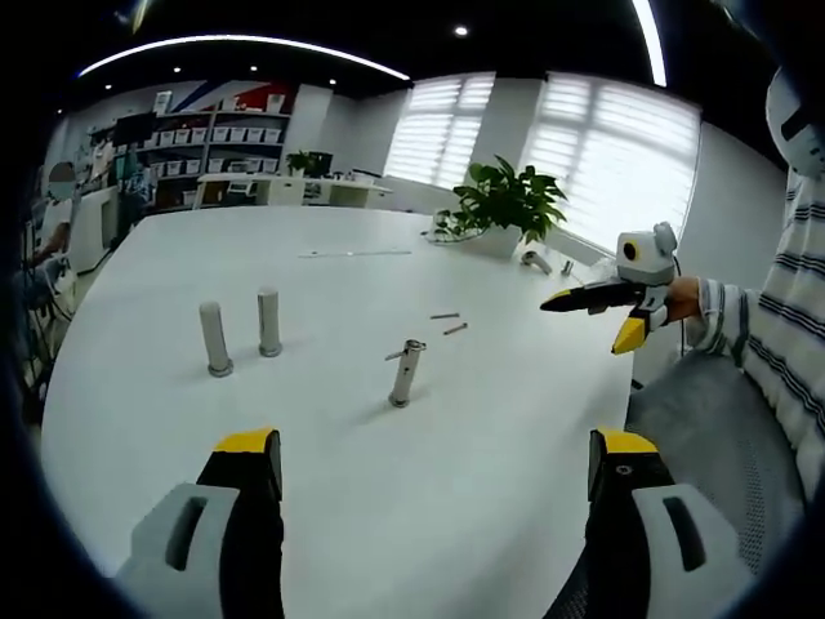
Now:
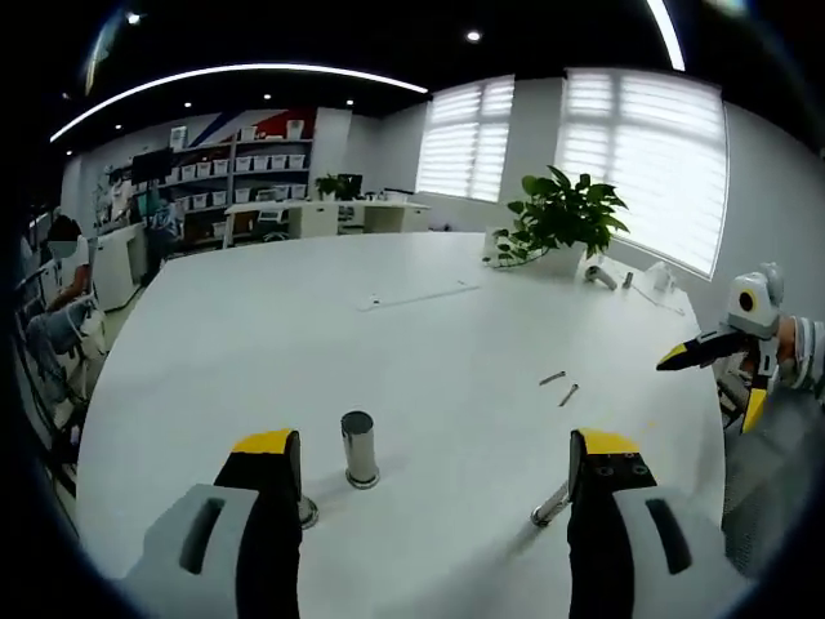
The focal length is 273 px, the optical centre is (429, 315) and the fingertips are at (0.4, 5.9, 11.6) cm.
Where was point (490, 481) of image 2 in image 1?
[363, 368]
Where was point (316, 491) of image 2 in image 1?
[234, 355]
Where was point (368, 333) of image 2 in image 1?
[301, 271]
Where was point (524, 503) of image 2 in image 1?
[385, 387]
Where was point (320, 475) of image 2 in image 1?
[240, 345]
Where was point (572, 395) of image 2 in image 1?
[460, 330]
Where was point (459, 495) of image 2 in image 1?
[336, 371]
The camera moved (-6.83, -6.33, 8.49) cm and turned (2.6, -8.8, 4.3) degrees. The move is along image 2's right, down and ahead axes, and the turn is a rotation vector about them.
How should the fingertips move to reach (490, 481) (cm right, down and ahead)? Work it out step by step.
Match in image 1: (363, 368)
Lens distortion: too large to triangulate
Estimated depth ~ 18.1 cm
Right of the camera ~ 4.8 cm
Down from the camera ~ 13.0 cm
Offset = (right, down, depth) - fingertips = (4.8, 13.0, 18.1) - (0.4, 5.9, 11.6) = (4.4, 7.1, 6.5) cm
Between the fingers? no
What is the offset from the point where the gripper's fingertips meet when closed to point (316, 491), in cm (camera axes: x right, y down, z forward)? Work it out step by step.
Match in image 1: (234, 355)
Lens distortion: too large to triangulate
Estimated depth ~ 15.3 cm
Right of the camera ~ -8.1 cm
Down from the camera ~ 12.6 cm
Offset = (right, down, depth) - fingertips = (-8.1, 12.6, 15.3) - (0.4, 5.9, 11.6) = (-8.5, 6.7, 3.7) cm
Between the fingers? no
